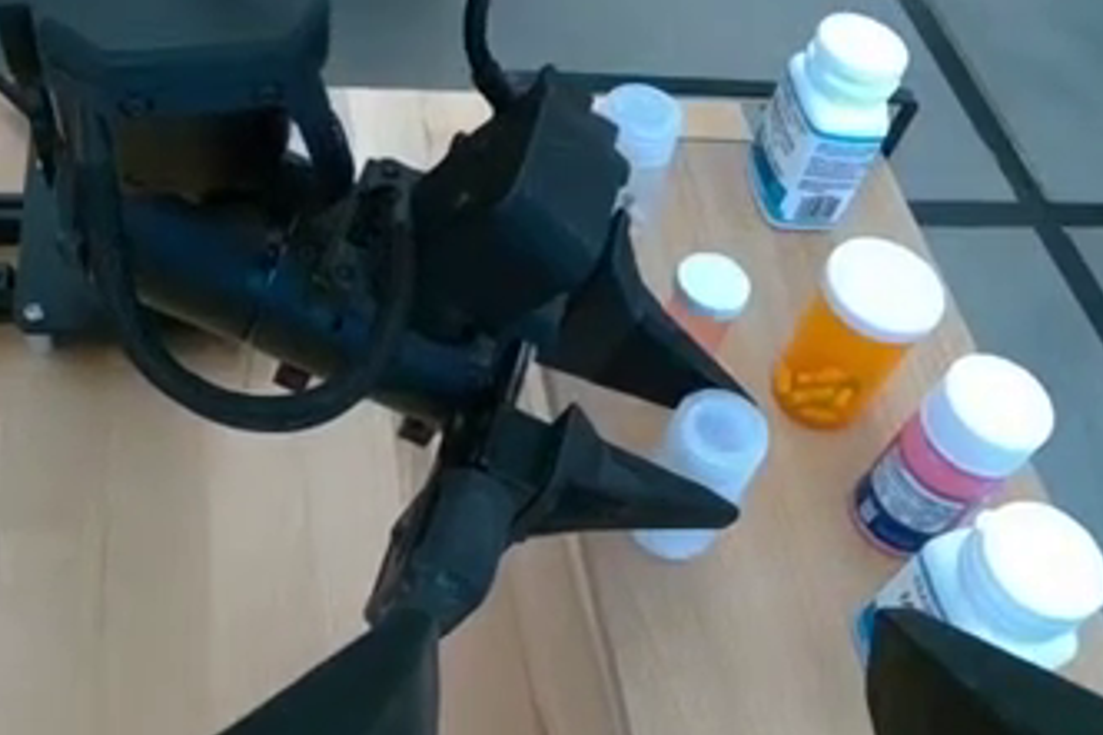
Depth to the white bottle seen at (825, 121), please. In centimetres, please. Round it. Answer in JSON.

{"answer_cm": 44}

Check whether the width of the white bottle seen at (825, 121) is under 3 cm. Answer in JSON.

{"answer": false}

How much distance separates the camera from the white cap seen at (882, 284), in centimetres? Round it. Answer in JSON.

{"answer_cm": 38}

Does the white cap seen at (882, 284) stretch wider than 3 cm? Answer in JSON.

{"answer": true}

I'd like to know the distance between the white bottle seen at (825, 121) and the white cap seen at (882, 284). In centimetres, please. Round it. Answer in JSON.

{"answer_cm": 10}

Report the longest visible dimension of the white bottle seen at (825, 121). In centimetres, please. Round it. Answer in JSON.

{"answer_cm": 9}

